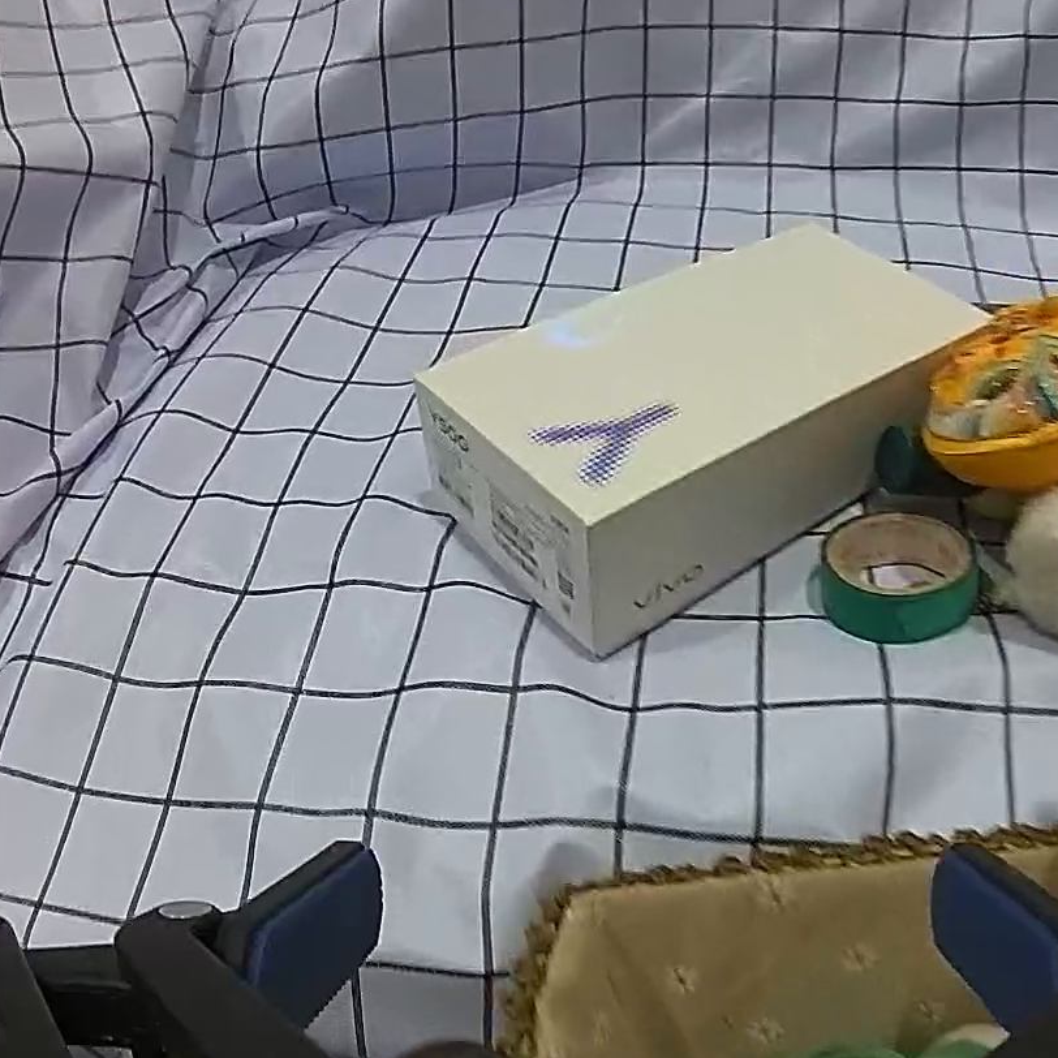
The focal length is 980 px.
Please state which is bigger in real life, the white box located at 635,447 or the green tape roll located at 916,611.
the white box

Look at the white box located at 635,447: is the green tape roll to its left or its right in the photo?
right

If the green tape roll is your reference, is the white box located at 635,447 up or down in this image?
up

